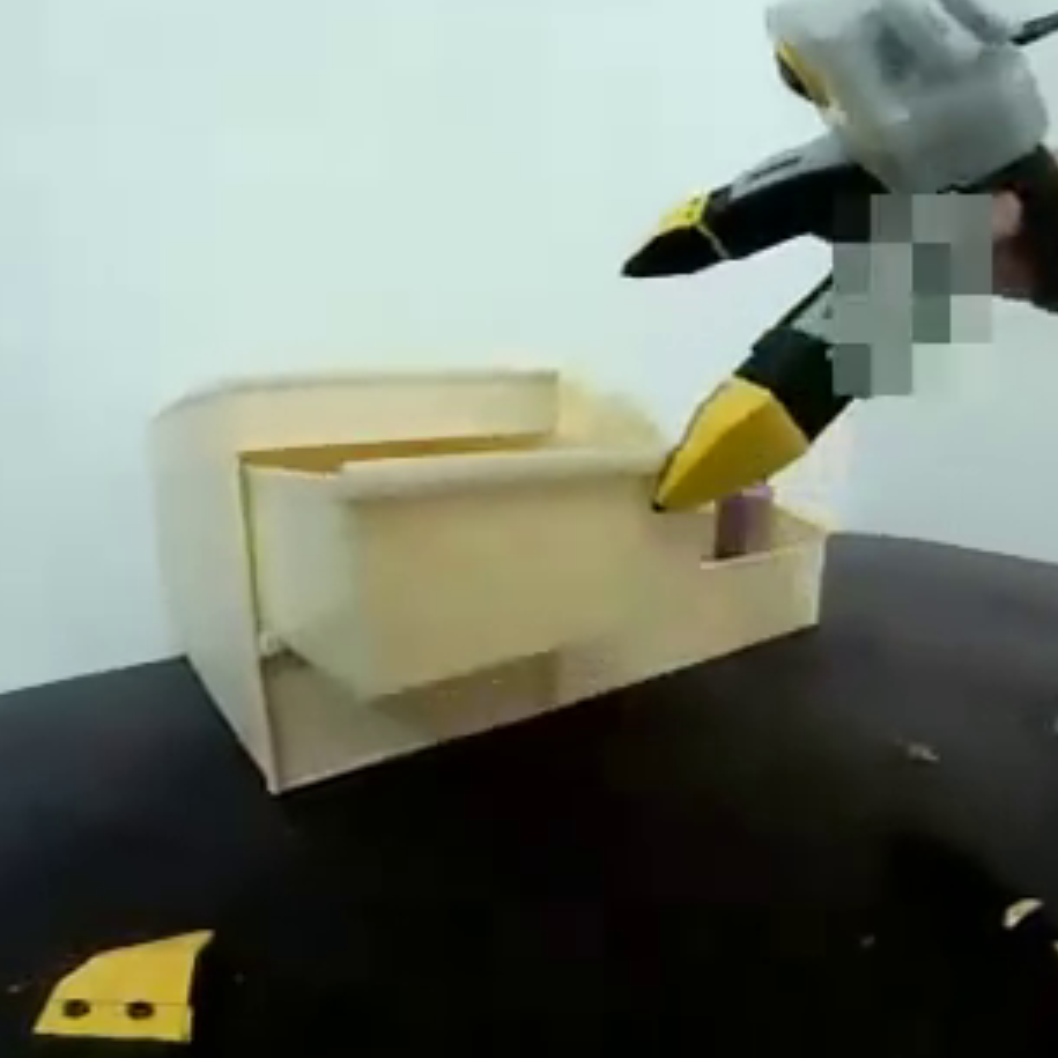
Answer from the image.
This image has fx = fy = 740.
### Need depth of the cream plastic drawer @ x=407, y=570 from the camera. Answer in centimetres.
approximately 18.5 cm

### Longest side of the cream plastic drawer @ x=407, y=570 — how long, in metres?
approximately 0.123 m

